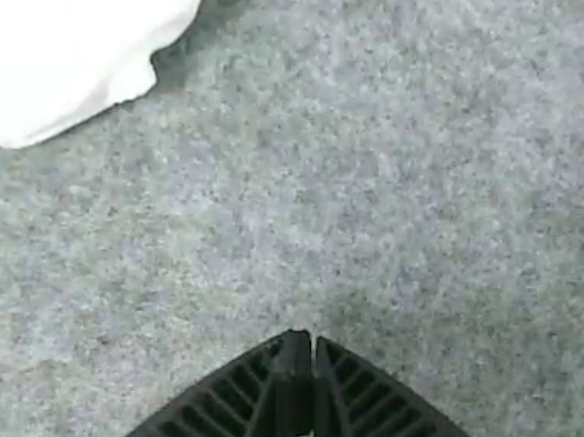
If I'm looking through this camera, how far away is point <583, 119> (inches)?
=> around 5.4 inches
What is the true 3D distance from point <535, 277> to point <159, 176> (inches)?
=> around 3.1 inches
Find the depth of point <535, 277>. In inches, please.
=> around 5.2 inches
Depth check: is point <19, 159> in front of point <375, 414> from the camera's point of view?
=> no
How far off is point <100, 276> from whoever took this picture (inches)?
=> around 5.6 inches
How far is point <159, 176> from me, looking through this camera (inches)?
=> around 5.7 inches
